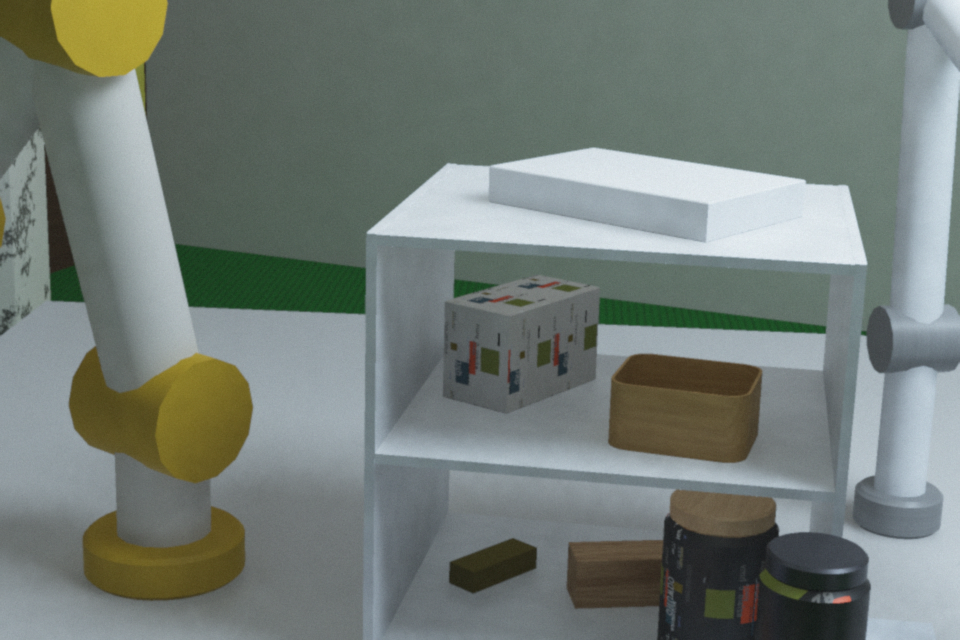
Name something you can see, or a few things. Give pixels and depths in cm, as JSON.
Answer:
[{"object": "tray", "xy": [685, 412], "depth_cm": 114.3}, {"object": "box", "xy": [648, 193], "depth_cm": 112.7}]

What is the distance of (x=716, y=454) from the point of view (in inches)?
45.03

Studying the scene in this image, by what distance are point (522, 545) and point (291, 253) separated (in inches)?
152.29

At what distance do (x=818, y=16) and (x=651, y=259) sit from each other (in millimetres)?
3441

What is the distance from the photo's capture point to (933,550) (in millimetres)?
1425

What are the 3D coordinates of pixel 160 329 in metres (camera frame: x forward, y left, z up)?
(1.245, 0.242, -0.007)

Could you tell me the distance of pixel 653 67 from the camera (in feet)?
14.916

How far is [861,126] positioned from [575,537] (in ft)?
10.408

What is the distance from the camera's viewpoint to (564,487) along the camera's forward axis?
1.549 meters

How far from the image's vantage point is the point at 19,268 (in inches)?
90.05

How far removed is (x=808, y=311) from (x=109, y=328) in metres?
3.502

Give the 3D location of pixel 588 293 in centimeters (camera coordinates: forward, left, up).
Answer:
(129.5, -8.6, 2.1)

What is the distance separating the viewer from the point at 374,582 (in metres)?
1.172

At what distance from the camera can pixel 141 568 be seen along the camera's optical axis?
127.4 cm

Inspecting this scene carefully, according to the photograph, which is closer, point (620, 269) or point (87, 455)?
point (87, 455)

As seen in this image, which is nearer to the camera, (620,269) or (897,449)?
(897,449)

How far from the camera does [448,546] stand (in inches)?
54.51

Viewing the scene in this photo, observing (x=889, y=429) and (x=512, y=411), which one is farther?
(x=889, y=429)
